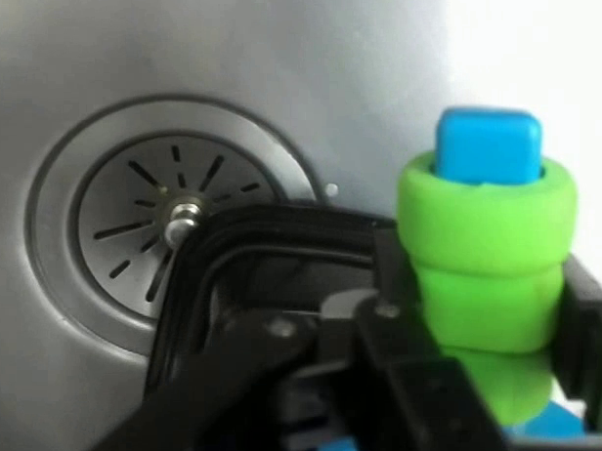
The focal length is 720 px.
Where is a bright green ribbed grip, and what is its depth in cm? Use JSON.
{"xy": [486, 232], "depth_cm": 13.6}
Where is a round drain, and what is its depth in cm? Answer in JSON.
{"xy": [143, 172], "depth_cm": 27.0}
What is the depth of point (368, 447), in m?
0.119
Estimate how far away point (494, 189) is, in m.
0.140
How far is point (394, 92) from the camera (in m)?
0.261
